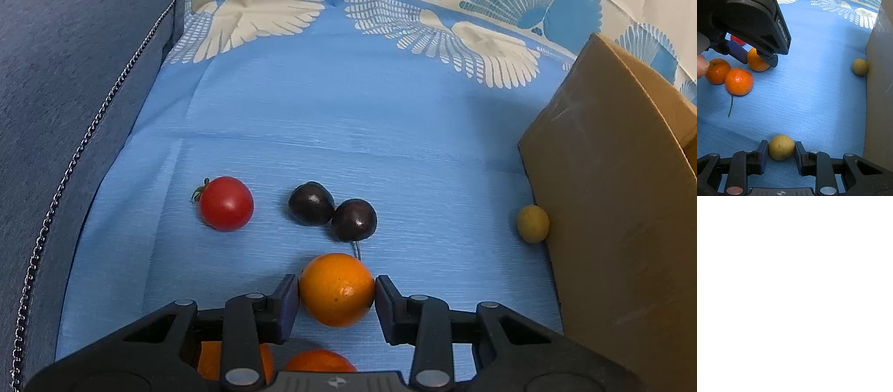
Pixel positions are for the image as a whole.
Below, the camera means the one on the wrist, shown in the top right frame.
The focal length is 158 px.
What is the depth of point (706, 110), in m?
0.193
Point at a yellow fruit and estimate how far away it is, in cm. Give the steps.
Position in the image: (781, 147)
Opposite edges: (781, 134), (781, 160)
Span in pixels = 160 - 134 = 26 px
Physical span ≈ 2.3 cm
Depth = focal length · physical span / span in pixels = 158 · 2.3 / 26 = 14.0 cm
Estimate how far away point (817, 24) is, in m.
0.306
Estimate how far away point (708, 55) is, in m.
0.263
